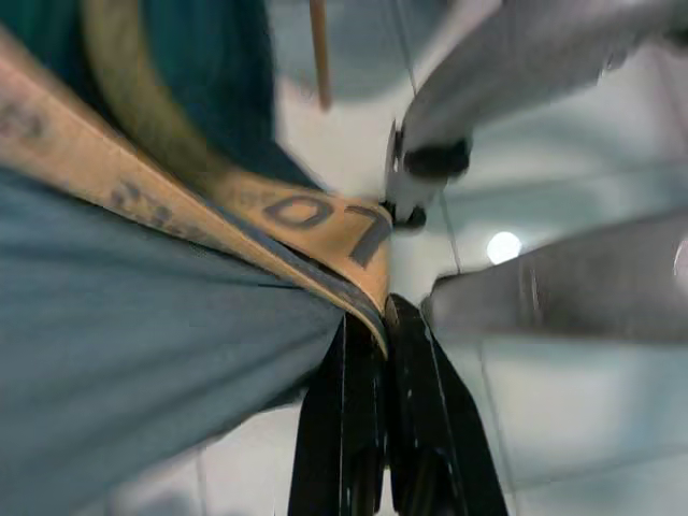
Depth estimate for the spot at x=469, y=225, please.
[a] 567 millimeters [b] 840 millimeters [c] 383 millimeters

b

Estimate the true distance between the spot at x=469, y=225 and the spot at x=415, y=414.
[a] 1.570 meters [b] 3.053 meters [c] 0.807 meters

c

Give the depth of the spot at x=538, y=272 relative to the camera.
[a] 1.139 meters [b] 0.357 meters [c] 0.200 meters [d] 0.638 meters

b

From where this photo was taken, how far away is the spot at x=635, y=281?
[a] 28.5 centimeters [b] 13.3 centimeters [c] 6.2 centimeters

a

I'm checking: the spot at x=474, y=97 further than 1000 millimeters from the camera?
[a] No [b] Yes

a

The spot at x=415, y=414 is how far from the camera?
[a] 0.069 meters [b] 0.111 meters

a

